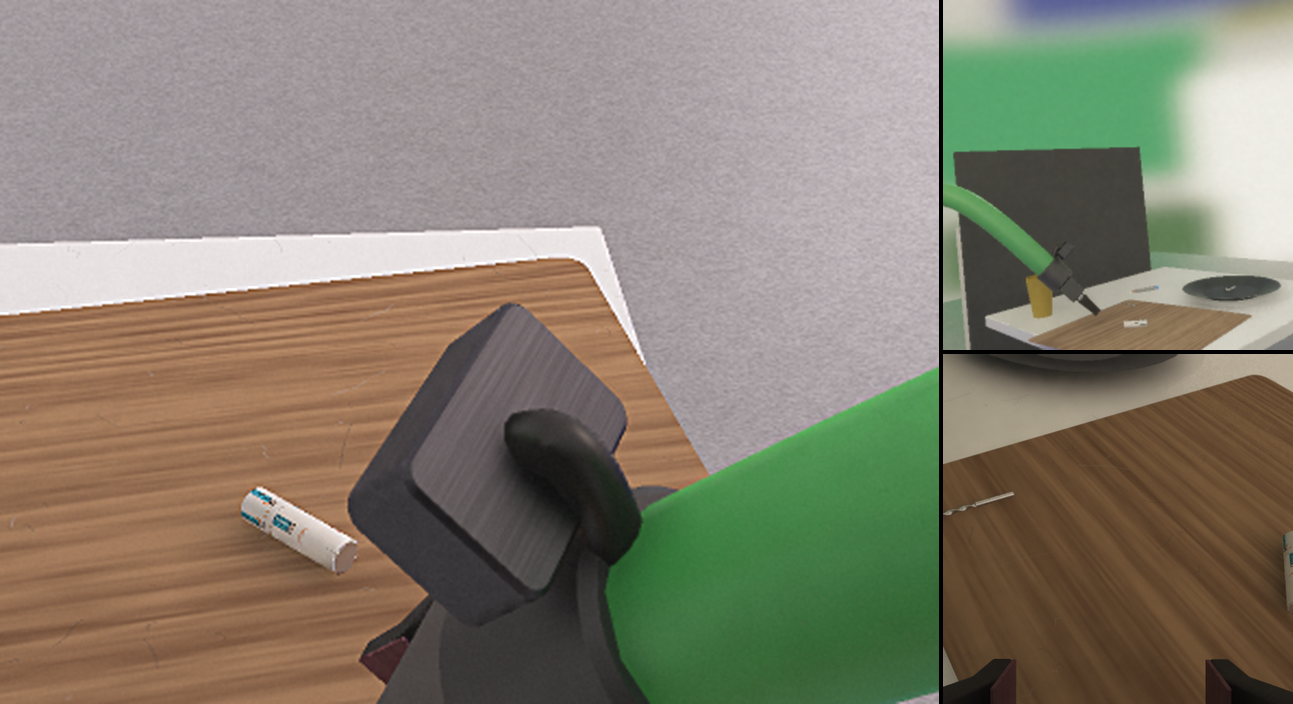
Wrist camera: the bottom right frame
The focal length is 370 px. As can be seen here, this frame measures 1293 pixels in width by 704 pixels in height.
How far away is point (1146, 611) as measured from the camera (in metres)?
0.186

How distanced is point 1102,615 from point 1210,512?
0.104 m

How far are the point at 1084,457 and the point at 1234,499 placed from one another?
10.7 centimetres

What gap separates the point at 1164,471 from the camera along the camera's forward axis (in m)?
0.262

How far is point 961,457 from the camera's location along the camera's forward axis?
247 mm

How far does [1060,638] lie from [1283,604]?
11.9 centimetres

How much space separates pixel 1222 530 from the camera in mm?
230

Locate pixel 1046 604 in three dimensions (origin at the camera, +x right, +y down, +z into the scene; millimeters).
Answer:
(-35, 37, 181)

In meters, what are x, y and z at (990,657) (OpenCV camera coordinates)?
(-0.056, 0.056, 0.160)

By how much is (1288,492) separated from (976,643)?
0.730 feet

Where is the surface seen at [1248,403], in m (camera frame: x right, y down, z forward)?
(0.121, -0.116, 0.345)

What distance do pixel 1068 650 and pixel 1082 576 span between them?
4.1 cm

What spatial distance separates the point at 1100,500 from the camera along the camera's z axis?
23.4 cm

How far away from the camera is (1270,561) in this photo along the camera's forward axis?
0.717ft

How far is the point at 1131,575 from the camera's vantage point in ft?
0.653

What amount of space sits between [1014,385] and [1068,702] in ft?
0.867

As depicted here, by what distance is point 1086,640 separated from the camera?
0.562 ft

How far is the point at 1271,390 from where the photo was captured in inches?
14.53
